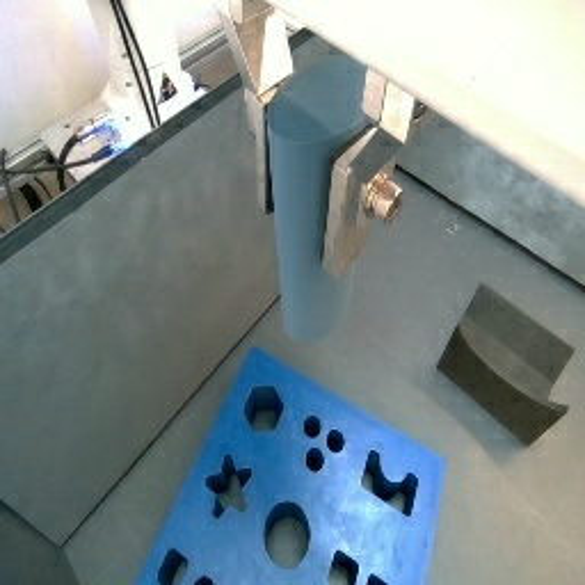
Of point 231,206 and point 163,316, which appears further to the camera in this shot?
point 231,206

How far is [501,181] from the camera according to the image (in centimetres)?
55.1

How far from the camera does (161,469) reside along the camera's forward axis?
0.406 meters

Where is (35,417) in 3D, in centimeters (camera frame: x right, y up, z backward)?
(-25.0, -9.1, -35.3)

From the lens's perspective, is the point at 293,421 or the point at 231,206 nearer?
the point at 293,421

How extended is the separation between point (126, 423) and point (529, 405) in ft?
1.447

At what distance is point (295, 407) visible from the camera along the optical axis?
0.385 meters

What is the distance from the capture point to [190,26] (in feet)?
2.752

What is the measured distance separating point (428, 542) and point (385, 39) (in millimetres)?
342

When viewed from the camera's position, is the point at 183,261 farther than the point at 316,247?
Yes

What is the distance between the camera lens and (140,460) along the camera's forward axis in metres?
0.411

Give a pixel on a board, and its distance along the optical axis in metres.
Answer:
(241, 522), 0.334 metres

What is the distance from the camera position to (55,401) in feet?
1.191

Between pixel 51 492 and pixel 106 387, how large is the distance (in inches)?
3.59

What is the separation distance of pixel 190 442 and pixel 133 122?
1.382 feet

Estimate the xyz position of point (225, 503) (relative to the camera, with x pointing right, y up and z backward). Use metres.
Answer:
(-0.065, -0.167, -0.380)

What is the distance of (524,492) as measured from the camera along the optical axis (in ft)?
1.272

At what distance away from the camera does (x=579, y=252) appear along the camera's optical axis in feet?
1.666
